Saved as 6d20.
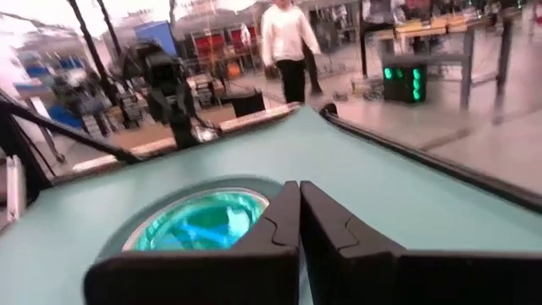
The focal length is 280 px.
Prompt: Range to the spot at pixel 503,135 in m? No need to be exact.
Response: About 2.21 m

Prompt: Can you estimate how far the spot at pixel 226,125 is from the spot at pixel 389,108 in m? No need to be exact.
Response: About 3.03 m

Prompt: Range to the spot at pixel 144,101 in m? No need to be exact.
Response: About 0.53 m

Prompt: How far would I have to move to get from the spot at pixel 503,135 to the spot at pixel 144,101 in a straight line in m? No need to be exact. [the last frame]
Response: About 2.71 m

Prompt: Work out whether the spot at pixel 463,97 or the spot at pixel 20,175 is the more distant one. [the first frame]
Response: The spot at pixel 463,97

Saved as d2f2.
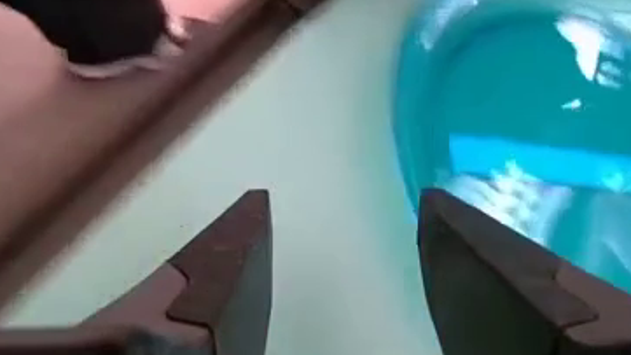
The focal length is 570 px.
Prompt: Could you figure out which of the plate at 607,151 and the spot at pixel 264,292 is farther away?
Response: The plate at 607,151

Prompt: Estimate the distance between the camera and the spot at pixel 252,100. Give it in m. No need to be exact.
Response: About 0.15 m

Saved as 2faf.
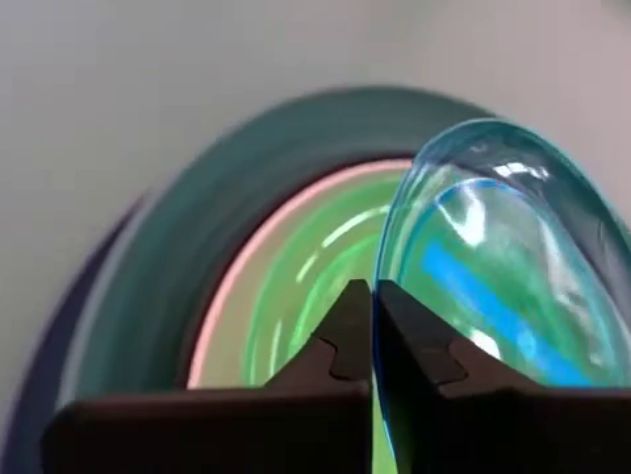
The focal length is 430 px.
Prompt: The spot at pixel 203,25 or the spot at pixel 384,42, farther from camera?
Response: The spot at pixel 384,42

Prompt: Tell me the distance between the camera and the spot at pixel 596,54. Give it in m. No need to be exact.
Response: About 0.30 m

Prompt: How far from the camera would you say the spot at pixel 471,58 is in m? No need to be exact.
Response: About 0.25 m

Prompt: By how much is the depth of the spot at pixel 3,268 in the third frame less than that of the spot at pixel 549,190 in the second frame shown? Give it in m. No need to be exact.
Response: 0.02 m

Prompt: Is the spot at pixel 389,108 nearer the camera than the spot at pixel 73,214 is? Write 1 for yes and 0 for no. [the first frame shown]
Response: 0

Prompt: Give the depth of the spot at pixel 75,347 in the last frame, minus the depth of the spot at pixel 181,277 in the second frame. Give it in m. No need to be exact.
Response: 0.06 m

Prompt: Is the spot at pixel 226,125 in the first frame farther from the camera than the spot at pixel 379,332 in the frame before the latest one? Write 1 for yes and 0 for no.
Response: 1

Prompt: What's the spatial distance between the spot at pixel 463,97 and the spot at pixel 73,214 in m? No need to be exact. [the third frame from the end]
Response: About 3.53 m

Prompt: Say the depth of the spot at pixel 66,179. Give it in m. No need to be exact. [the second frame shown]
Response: About 0.13 m

